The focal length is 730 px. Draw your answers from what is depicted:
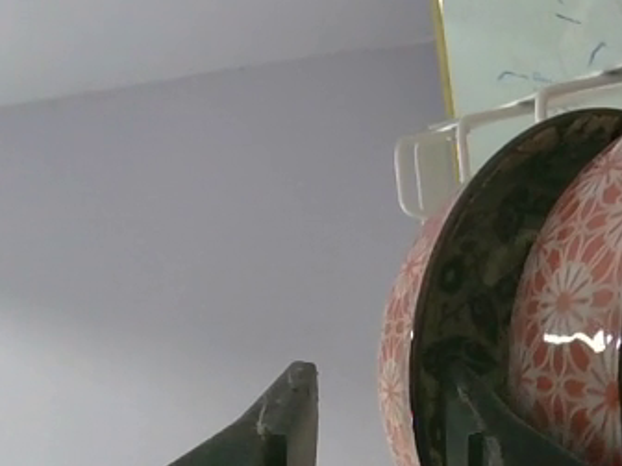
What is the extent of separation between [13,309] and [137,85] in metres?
0.246

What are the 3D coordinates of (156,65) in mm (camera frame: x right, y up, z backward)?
(-137, 148, -683)

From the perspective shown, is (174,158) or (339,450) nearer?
(339,450)

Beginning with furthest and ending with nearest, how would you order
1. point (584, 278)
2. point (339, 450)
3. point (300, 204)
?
point (300, 204), point (339, 450), point (584, 278)

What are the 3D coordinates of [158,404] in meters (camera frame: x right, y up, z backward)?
(-0.138, -0.157, -0.667)

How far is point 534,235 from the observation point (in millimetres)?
144

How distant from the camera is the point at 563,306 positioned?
113 mm

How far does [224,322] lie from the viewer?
0.663 metres

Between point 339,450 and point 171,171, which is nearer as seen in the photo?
point 339,450

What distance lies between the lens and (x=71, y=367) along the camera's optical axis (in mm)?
698

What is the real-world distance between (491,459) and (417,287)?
0.183 feet

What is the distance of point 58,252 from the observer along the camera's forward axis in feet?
2.366

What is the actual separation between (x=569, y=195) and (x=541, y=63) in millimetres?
383

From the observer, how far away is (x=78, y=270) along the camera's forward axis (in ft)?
2.336

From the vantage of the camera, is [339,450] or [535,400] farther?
[339,450]

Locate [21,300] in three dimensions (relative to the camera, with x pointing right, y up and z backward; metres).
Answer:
(-0.278, -0.066, -0.725)

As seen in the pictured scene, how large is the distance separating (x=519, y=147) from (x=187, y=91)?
1.964 feet

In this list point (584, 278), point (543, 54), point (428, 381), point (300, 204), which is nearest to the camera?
point (584, 278)

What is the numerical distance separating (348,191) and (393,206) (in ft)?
0.140

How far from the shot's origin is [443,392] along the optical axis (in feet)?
0.435

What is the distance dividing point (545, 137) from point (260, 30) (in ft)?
1.706

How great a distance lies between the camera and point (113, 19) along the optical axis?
610mm

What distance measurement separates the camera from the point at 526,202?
0.474ft
